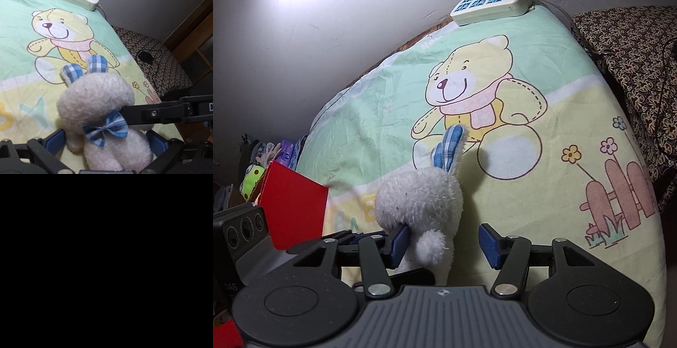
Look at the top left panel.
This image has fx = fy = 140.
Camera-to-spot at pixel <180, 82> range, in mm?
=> 816 mm.
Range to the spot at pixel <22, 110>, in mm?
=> 140 mm.
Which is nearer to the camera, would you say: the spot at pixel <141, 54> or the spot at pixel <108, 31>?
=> The spot at pixel <108, 31>.
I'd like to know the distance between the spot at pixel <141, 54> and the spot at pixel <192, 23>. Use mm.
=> 757 mm.
